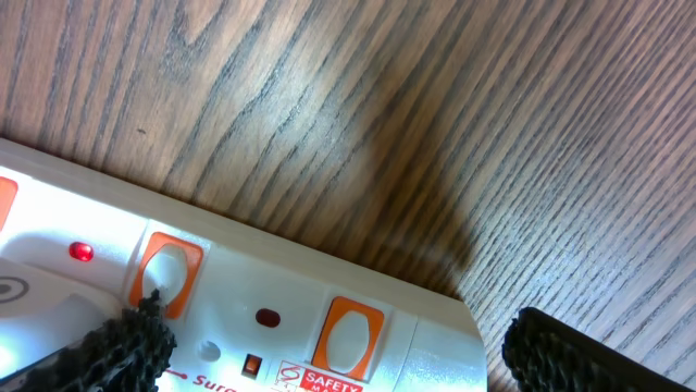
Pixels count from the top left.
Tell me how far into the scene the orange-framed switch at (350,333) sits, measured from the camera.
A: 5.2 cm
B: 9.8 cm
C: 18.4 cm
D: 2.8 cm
B
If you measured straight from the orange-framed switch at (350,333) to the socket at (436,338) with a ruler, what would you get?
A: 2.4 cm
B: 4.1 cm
A
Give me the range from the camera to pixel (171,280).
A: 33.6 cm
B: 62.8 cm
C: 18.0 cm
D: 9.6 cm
D
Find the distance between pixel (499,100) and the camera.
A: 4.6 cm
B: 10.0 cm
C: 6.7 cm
B
